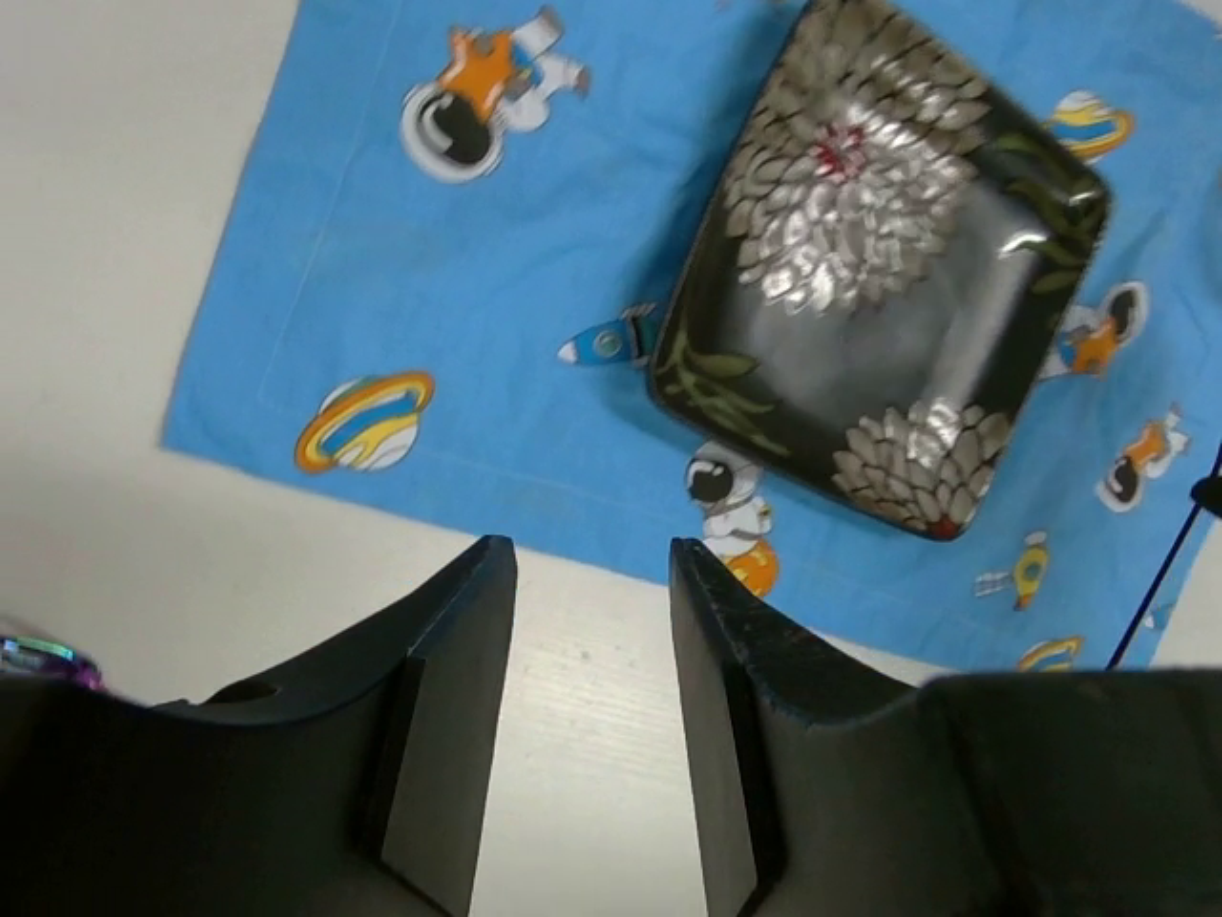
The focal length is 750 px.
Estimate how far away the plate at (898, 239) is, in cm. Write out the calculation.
Physical span ≈ 19.3 cm
Opposite edges: (791, 475), (973, 67)
Span in the image = √((973 - 791)² + (475 - 67)²) = 447 px
Distance = focal length · physical span / span in the image = 750 · 19.3 / 447 = 32.4 cm
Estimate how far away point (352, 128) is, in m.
0.273
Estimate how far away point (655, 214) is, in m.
0.312
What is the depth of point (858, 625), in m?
0.387
